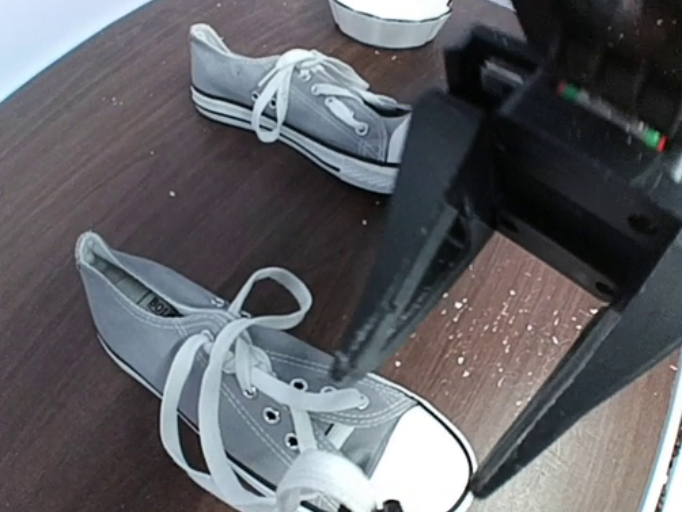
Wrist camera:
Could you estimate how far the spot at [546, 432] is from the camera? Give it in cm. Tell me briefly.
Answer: Roughly 8.9 cm from the viewpoint.
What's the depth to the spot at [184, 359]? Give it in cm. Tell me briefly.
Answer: About 20.8 cm from the camera.
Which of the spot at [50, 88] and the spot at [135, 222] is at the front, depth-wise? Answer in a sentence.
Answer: The closer one is the spot at [135, 222].
